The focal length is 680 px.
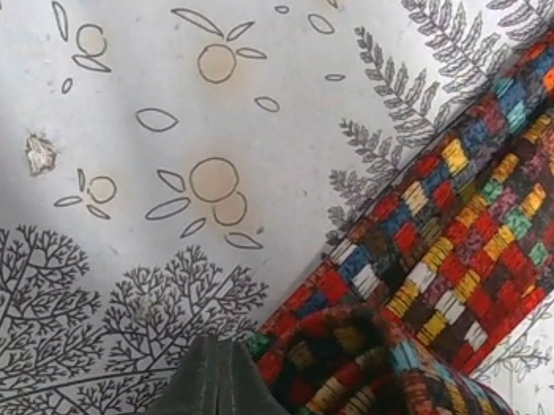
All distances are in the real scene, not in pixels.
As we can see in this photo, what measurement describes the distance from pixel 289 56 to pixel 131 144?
4.1cm

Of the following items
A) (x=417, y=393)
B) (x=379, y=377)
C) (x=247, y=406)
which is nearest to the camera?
(x=247, y=406)

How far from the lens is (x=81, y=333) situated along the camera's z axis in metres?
0.14

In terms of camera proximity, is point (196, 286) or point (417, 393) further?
point (196, 286)

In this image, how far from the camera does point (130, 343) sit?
0.14m

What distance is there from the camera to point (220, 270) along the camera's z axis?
14.9 centimetres

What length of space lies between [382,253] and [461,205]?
0.03 meters

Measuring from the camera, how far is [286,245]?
157 mm

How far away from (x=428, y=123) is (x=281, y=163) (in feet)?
0.14

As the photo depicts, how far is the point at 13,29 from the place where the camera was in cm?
12.3

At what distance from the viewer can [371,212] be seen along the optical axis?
0.17 metres

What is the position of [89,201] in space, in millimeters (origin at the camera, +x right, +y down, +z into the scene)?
(-37, -1, 133)

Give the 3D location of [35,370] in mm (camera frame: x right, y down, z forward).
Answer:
(-49, 33, 131)

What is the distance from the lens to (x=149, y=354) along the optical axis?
143 mm

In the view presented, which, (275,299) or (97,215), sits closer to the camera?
(97,215)

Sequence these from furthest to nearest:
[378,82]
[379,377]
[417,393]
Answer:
1. [378,82]
2. [379,377]
3. [417,393]

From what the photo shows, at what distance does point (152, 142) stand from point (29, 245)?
32 mm

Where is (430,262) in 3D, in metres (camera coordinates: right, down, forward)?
(0.037, 0.014, 0.167)

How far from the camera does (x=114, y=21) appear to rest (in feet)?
0.43

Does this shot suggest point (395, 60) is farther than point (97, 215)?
Yes

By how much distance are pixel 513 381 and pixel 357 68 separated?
0.348 ft

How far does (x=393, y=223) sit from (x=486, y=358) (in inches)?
2.34

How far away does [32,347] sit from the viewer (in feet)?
0.43
